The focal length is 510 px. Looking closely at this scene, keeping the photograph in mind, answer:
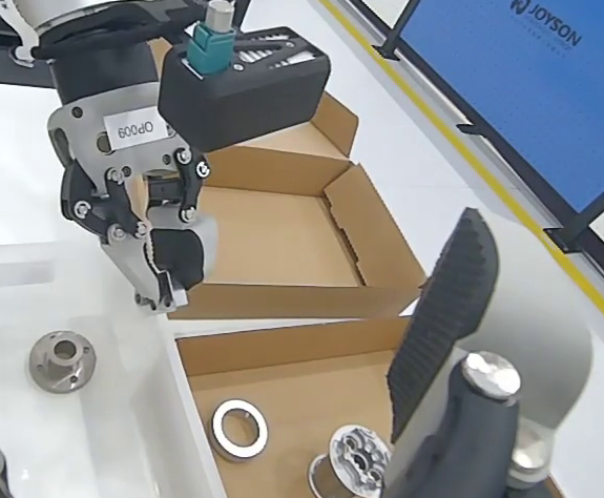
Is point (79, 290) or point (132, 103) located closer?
point (132, 103)

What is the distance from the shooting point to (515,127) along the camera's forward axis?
1.473m

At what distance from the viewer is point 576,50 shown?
131.2 cm

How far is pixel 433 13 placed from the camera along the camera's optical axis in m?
1.599

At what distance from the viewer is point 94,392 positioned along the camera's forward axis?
0.403m

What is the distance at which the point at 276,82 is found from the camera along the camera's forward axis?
7.30 inches

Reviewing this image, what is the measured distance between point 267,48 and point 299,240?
1.391 ft

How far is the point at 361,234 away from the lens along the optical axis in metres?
0.632

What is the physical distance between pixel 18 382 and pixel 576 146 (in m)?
1.391

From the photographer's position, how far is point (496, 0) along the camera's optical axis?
1441mm

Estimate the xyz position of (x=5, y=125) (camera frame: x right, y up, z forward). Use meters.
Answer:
(-0.331, 0.131, 0.521)

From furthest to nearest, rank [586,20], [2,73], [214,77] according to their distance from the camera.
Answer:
[586,20]
[2,73]
[214,77]

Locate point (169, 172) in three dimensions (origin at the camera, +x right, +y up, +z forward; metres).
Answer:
(-0.075, 0.040, 0.284)

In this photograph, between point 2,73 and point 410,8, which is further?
point 410,8

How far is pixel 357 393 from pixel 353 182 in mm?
268

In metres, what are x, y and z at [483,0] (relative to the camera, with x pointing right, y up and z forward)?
(0.538, 0.709, 1.468)

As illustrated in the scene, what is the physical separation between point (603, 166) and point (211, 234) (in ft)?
4.234

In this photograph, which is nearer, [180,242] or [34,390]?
[180,242]

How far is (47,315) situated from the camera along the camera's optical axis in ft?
1.383

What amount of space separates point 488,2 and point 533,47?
0.194 metres

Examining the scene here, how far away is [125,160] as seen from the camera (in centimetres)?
25.7

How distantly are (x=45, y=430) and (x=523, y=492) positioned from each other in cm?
37.4

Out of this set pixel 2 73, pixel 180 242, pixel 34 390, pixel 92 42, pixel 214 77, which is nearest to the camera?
pixel 214 77
